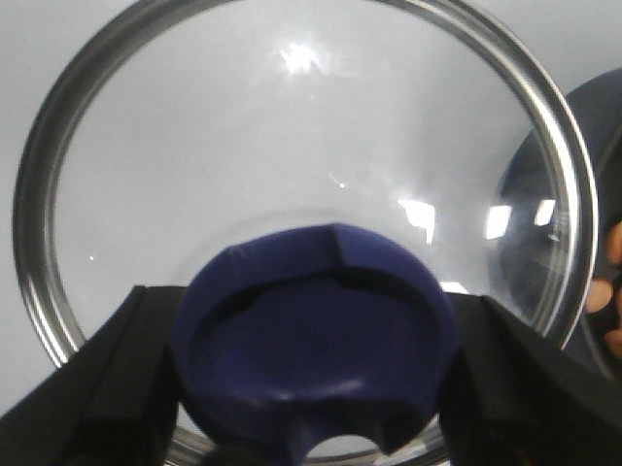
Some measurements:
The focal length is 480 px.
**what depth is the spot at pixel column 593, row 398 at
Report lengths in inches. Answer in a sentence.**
In camera coordinates, the spot at pixel column 593, row 398 has a depth of 2.9 inches.

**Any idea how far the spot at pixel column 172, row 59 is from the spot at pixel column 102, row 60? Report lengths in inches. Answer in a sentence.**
The Euclidean distance from the spot at pixel column 172, row 59 to the spot at pixel column 102, row 60 measures 4.1 inches.

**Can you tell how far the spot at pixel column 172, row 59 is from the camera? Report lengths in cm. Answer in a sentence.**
The spot at pixel column 172, row 59 sits 25.5 centimetres from the camera.

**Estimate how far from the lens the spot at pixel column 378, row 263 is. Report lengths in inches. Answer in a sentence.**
The range from the camera to the spot at pixel column 378, row 263 is 3.2 inches.

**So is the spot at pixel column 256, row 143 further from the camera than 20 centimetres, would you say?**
Yes.

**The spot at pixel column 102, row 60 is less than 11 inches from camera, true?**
Yes.

